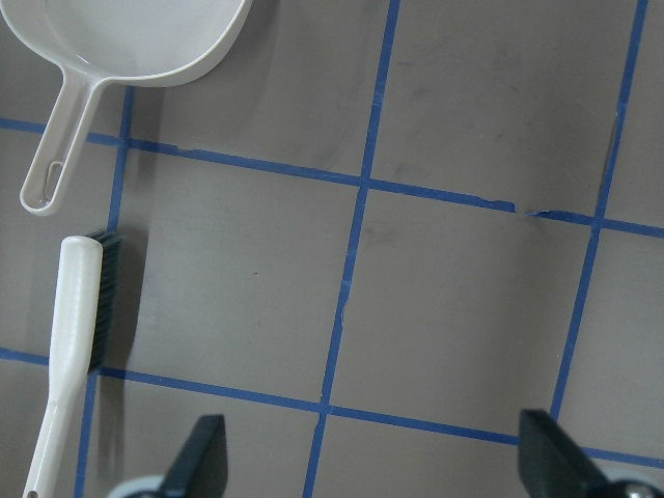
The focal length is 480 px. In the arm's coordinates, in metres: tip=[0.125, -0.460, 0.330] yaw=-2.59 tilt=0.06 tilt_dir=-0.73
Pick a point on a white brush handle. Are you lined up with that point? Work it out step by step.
White brush handle: pixel (79, 272)
Going straight down, the gripper lands at: (353, 295)
Gap right in the picture ≈ -0.251 m
Gap up in the picture ≈ 0.033 m
Picture right, in the arm's axes = (cos(yaw), sin(yaw)) = (cos(-2.59), sin(-2.59)) = (-0.852, -0.524)
Picture up, in the arm's axes = (-sin(yaw), cos(yaw)) = (0.524, -0.852)
Move = gap right × picture right + gap up × picture up = -0.251 × (-0.852, -0.524) + 0.033 × (0.524, -0.852) = (0.231, 0.103) m
New position = tip + move = (0.125, -0.460) + (0.231, 0.103) = (0.356, -0.357) m
Distance to move = √(0.231² + 0.103²) = 0.253 m
Lined up (within 0.02 m)? 0.253 ≥ 0.02, so no
